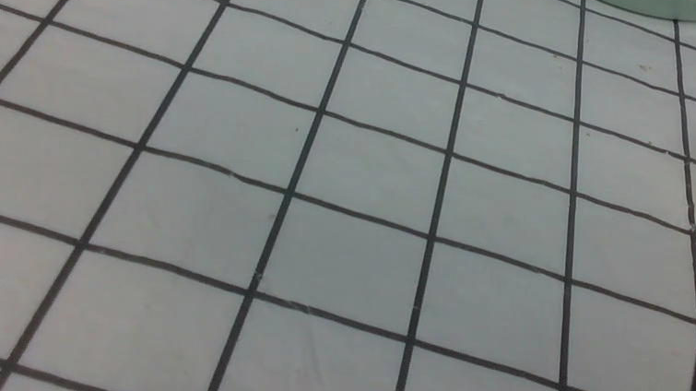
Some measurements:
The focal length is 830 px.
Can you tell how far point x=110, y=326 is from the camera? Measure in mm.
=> 228 mm or so.
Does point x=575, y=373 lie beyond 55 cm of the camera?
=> no
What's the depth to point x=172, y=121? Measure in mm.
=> Looks like 277 mm.
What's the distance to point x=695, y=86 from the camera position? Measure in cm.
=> Looks like 35.8 cm.
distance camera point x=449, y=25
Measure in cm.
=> Somewhere near 34.3 cm.
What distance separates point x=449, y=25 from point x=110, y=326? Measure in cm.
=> Around 18.8 cm, point to point.
